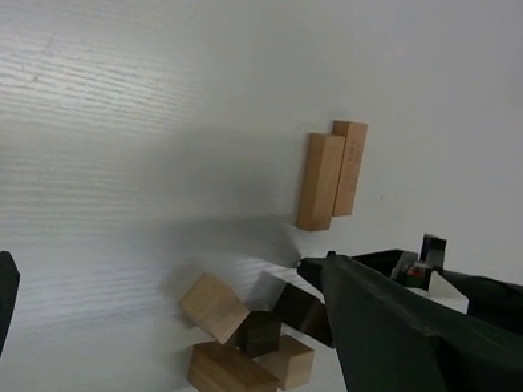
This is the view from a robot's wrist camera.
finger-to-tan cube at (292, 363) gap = 11.4 inches
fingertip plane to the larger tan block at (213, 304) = 3.3 inches
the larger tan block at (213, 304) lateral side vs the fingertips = right
